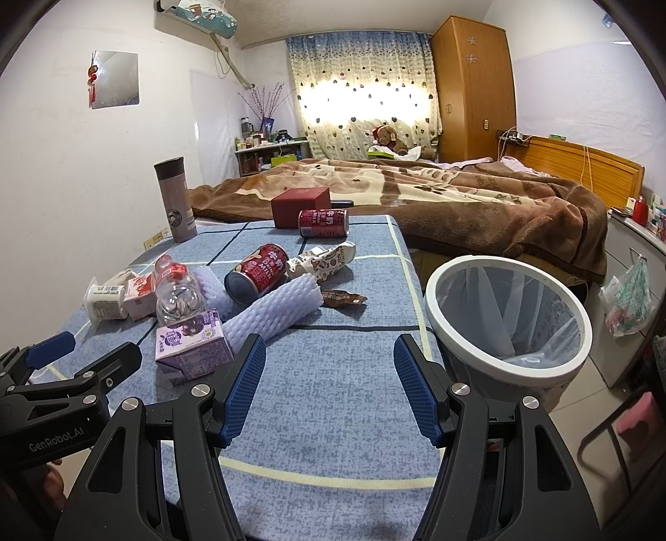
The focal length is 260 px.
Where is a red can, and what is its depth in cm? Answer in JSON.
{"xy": [331, 222], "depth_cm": 43.1}
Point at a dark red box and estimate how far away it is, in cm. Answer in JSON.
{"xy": [296, 199], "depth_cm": 48.0}
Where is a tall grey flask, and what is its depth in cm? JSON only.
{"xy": [170, 172], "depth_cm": 45.1}
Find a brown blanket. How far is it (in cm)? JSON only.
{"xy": [489, 209], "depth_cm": 67.6}
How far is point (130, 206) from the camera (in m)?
1.08
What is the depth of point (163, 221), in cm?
137.8
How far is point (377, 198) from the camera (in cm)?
88.4
